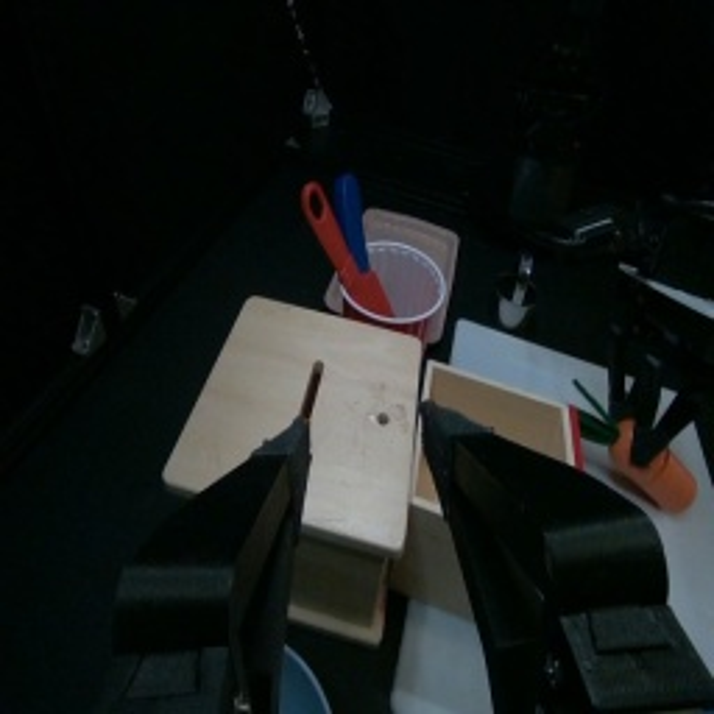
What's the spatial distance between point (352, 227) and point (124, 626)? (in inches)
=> 13.2 inches
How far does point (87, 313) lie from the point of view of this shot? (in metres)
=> 0.470 metres
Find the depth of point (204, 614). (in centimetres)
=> 6.9 centimetres
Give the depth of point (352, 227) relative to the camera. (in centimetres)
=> 38.1 centimetres
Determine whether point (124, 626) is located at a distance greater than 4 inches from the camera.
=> No
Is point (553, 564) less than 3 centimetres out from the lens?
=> No
